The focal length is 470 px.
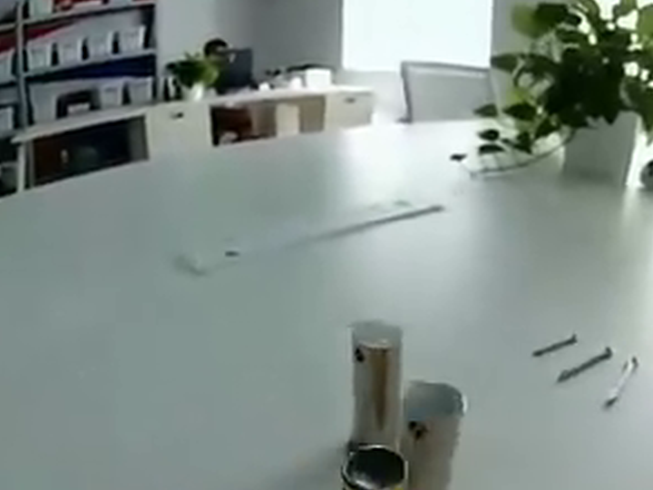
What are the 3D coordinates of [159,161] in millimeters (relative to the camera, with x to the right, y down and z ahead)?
(-331, -171, 889)

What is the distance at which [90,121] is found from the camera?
8.352ft

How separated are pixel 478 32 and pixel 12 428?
3499 mm

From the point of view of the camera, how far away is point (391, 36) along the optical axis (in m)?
3.799

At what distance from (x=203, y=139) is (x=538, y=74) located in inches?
94.72

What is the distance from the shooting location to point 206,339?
292mm

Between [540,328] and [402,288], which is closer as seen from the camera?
[540,328]

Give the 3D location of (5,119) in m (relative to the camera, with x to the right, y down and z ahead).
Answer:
(-3.262, -1.376, 3.889)

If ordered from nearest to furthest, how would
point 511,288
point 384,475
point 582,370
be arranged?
1. point 384,475
2. point 582,370
3. point 511,288

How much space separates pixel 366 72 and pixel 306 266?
162.54 inches

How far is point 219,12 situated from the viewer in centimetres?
501.4

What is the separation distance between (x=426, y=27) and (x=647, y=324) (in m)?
3.676

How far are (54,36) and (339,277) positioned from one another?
5.295 meters

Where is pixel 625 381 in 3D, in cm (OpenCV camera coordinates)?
(17.7, 7.7, 23.2)

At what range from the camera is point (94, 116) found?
117.73 inches

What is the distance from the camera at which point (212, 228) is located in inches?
19.44

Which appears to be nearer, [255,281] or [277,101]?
[255,281]

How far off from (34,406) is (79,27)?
17.530 feet

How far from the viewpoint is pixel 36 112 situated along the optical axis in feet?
13.611

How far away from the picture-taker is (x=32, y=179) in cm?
405.4

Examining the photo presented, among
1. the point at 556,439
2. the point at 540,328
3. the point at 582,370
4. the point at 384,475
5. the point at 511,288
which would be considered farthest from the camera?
the point at 511,288

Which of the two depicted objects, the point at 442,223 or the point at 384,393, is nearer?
the point at 384,393

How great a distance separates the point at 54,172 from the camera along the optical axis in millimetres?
4197
